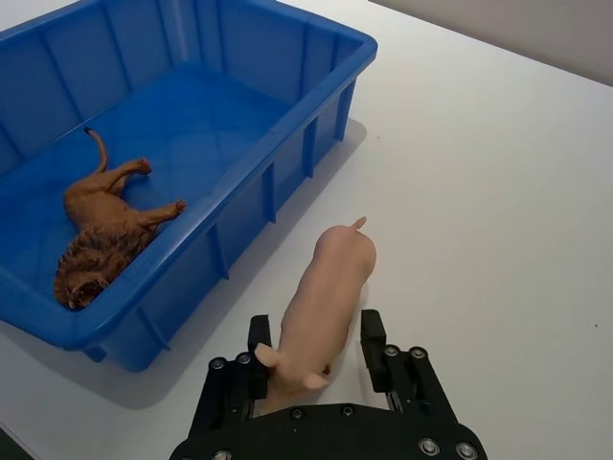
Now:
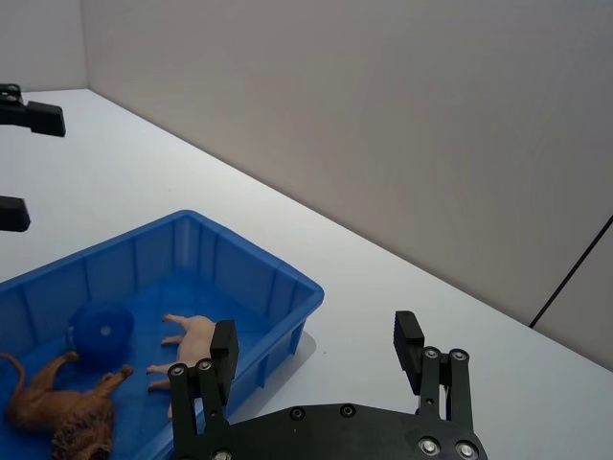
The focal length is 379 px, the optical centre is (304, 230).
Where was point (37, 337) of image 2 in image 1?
[19, 147]
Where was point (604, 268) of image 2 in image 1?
out of view
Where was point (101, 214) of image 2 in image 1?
hidden
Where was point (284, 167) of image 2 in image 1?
out of view
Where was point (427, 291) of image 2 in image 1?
[493, 64]
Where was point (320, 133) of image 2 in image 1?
out of view
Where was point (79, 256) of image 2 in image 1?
[30, 26]
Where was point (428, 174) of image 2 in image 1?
out of view
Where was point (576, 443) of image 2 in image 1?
out of view
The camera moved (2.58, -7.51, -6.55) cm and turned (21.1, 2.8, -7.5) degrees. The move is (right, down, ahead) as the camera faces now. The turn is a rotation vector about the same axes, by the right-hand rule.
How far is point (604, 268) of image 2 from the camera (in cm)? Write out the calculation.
Same point in image 1: out of view, so can't triangulate
Estimated depth ≈ 41.0 cm
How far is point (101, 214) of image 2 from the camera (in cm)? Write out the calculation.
Same point in image 1: hidden, so can't triangulate
Estimated depth ≈ 48.8 cm
